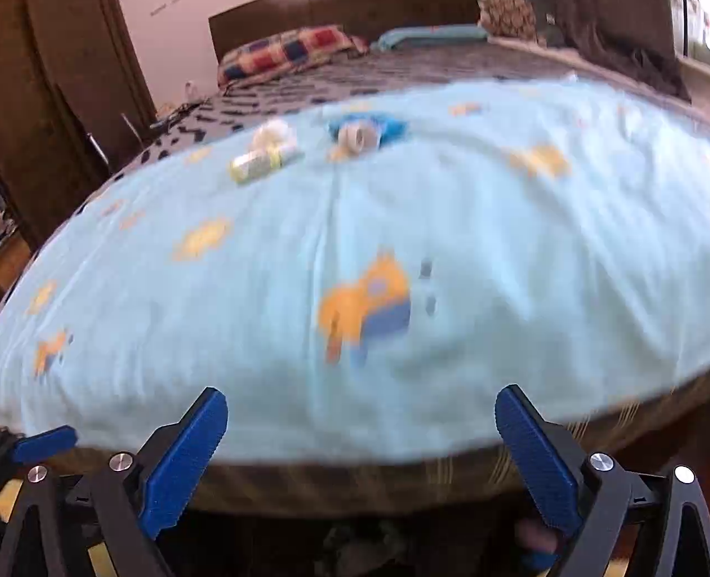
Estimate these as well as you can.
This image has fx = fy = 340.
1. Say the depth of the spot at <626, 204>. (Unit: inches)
About 7.1 inches.
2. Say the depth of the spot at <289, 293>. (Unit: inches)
About 7.3 inches.
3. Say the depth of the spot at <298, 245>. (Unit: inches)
About 8.6 inches.
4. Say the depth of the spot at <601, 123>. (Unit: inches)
About 12.6 inches.
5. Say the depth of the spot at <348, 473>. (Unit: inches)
About 6.5 inches.
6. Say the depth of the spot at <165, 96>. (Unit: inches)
About 65.3 inches.
